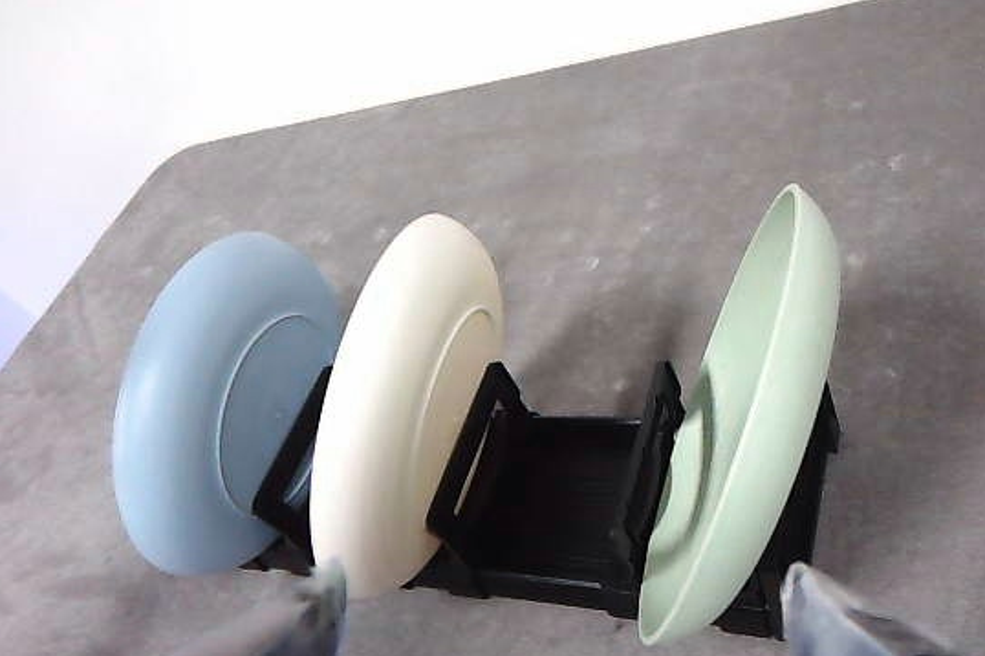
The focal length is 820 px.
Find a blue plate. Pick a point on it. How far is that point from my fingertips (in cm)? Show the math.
Where the fingertips would meet: at (568, 589), depth ≈ 13.4 cm
Blue plate: at (198, 407), depth ≈ 41.8 cm
Ahead = object depth - fingertip depth = 41.8 - 13.4 = 28.4 cm
Right of the fingertips ≈ -18.7 cm
Down from the fingertips ≈ -3.7 cm
Distance = sqrt(ahead^2 + right^2 + down^2) = sqrt(28.4^2 + (-18.7)^2 + (-3.7)^2) = 34.2 cm
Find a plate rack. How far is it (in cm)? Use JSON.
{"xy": [573, 504], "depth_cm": 47.2}
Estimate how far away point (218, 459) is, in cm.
43.6
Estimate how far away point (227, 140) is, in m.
0.97
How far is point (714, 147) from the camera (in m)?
0.61
